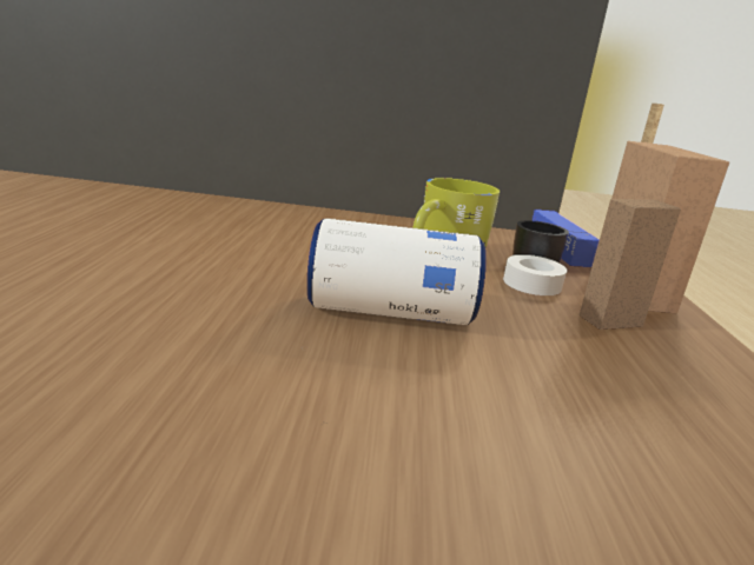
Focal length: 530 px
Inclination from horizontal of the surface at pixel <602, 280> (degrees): 90
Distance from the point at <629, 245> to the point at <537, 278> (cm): 9.1
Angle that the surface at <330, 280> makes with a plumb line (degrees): 0
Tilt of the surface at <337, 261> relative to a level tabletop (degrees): 65
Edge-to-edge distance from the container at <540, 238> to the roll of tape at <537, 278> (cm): 0.9
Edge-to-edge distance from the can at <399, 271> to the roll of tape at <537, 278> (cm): 7.2
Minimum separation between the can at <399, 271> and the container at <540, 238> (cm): 12.6
